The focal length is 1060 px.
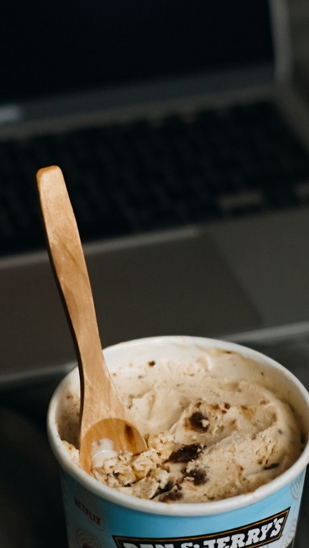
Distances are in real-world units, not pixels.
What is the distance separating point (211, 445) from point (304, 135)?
49 centimetres

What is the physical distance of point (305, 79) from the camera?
1047 mm

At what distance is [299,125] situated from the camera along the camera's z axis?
965 millimetres

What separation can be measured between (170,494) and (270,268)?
1.09ft

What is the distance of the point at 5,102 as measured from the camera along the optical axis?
0.96 meters

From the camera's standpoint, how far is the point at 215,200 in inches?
34.2

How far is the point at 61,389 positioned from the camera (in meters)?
0.54

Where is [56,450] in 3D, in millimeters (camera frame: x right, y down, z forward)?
(-47, 85, 503)

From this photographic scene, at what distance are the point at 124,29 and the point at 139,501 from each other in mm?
595

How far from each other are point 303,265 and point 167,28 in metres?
0.30

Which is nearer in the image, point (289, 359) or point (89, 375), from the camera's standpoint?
point (89, 375)

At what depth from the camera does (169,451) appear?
1.70 ft

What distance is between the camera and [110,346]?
56 cm

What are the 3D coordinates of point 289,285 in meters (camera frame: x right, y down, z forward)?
(0.10, 0.01, 0.78)

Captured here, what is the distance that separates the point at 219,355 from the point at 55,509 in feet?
0.51

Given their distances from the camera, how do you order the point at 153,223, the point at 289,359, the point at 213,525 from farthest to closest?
the point at 153,223 > the point at 289,359 > the point at 213,525

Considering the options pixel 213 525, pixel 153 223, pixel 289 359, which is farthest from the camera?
pixel 153 223

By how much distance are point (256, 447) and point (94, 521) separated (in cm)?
9

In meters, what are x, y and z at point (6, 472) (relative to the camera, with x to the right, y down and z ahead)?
(-0.09, 0.12, 0.65)

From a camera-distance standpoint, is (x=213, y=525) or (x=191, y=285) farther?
(x=191, y=285)

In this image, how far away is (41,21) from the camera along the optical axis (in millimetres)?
946

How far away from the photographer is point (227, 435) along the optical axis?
530 millimetres

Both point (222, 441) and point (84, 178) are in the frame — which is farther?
point (84, 178)
